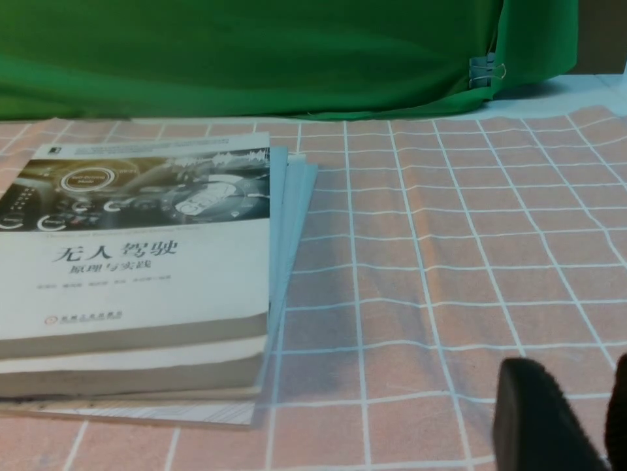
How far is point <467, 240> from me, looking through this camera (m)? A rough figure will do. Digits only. 0.40
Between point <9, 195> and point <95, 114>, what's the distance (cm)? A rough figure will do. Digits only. 25
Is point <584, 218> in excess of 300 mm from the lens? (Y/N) Y.
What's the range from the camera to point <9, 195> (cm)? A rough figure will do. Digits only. 39
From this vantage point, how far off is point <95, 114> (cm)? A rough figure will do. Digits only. 62
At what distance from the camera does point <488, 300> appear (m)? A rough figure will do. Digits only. 0.35
